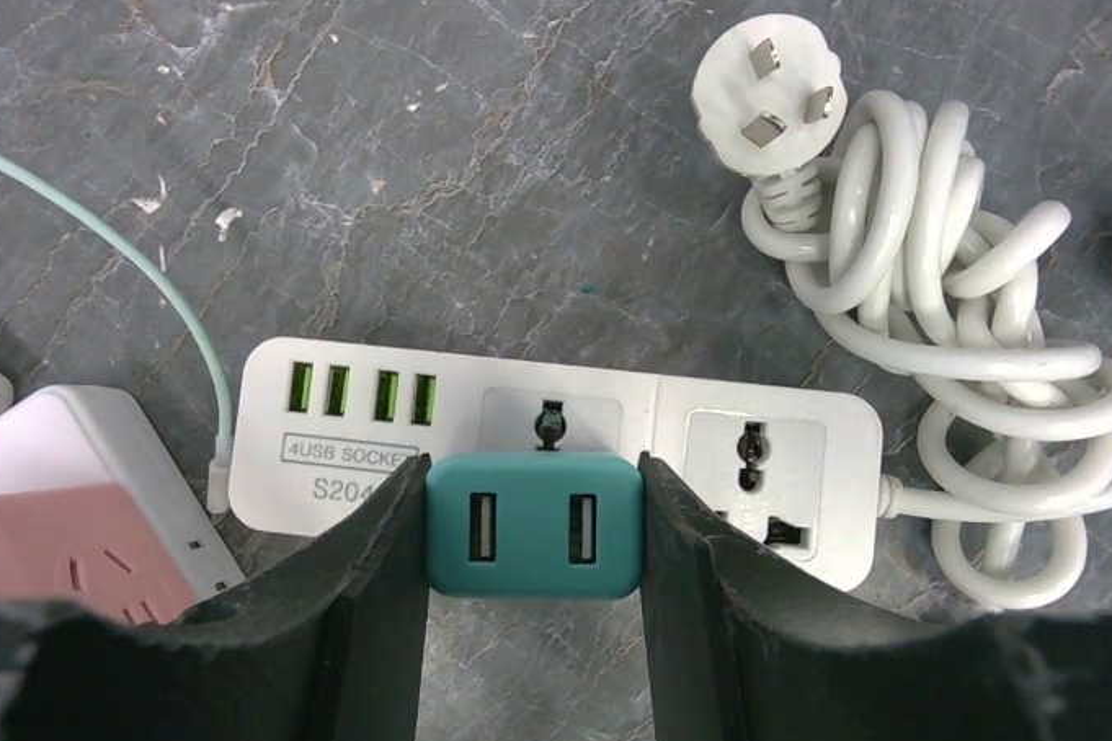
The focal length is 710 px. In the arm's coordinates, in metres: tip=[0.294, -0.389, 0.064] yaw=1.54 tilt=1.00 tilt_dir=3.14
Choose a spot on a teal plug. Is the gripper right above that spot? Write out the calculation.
Teal plug: at (531, 542)
Spot straight below the gripper: (539, 476)
Error right in the image ≈ -0.001 m
Error up in the image ≈ -0.012 m
Image right, in the arm's axes = (cos(yaw), sin(yaw)) = (cos(1.54), sin(1.54)) = (0.031, 1.000)
Image up, in the arm's axes = (-sin(yaw), cos(yaw)) = (-1.000, 0.031)
Move = error right · image right + error up · image up = -0.001 · (0.031, 1.000) + (-0.012) · (-1.000, 0.031) = (0.012, -0.001) m
New position = tip + move = (0.294, -0.389) + (0.012, -0.001) = (0.306, -0.390) m
Length of the move = √(0.012² + (-0.001)²) = 0.012 m
Lined up (within 0.02 m)? 0.012 < 0.02, so yes
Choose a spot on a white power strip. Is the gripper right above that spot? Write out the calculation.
White power strip: at (342, 461)
Spot straight below the gripper: (539, 476)
Error right in the image ≈ -0.050 m
Error up in the image ≈ 0.003 m
Image right, in the arm's axes = (cos(yaw), sin(yaw)) = (cos(1.54), sin(1.54)) = (0.031, 1.000)
Image up, in the arm's axes = (-sin(yaw), cos(yaw)) = (-1.000, 0.031)
Move = error right · image right + error up · image up = -0.050 · (0.031, 1.000) + 0.003 · (-1.000, 0.031) = (-0.005, -0.050) m
New position = tip + move = (0.294, -0.389) + (-0.005, -0.050) = (0.289, -0.439) m
Length of the move = √((-0.005)² + (-0.050)²) = 0.050 m
Lined up (within 0.02 m)? 0.050 ≥ 0.02, so no
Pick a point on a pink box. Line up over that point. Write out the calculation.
Pink box: at (25, 552)
Spot straight below the gripper: (539, 476)
Error right in the image ≈ -0.098 m
Error up in the image ≈ -0.014 m
Image right, in the arm's axes = (cos(yaw), sin(yaw)) = (cos(1.54), sin(1.54)) = (0.031, 1.000)
Image up, in the arm's axes = (-sin(yaw), cos(yaw)) = (-1.000, 0.031)
Move = error right · image right + error up · image up = -0.098 · (0.031, 1.000) + (-0.014) · (-1.000, 0.031) = (0.011, -0.098) m
New position = tip + move = (0.294, -0.389) + (0.011, -0.098) = (0.305, -0.487) m
Length of the move = √(0.011² + (-0.098)²) = 0.099 m
Lined up to begin with (within 0.02 m)? 0.099 ≥ 0.02, so no
